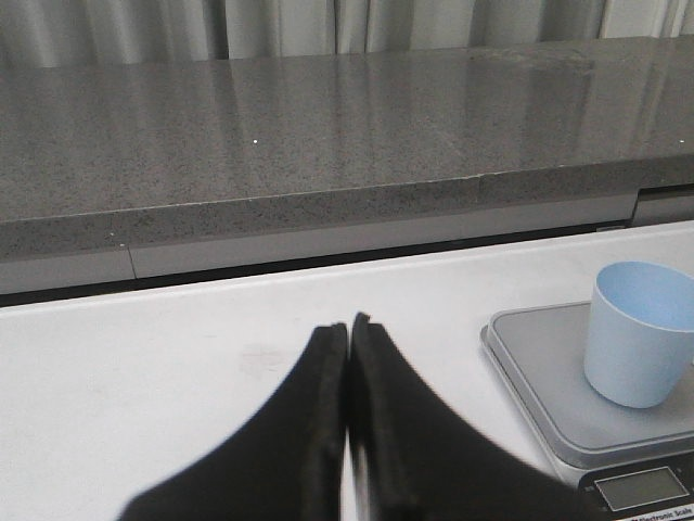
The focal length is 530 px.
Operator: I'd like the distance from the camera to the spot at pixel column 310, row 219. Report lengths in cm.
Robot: 56 cm
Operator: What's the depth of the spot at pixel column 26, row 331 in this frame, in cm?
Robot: 50 cm
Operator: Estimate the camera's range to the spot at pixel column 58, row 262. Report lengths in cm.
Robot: 53 cm
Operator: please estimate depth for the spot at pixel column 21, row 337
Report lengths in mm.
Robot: 497 mm
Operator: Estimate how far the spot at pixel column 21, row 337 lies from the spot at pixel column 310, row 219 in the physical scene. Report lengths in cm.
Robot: 29 cm
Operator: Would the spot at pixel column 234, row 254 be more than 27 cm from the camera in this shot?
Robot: Yep
